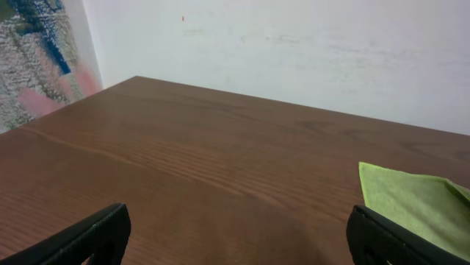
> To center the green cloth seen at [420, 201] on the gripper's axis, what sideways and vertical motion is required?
Right by 26 cm, down by 17 cm.
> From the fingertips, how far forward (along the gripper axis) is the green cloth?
19 cm.
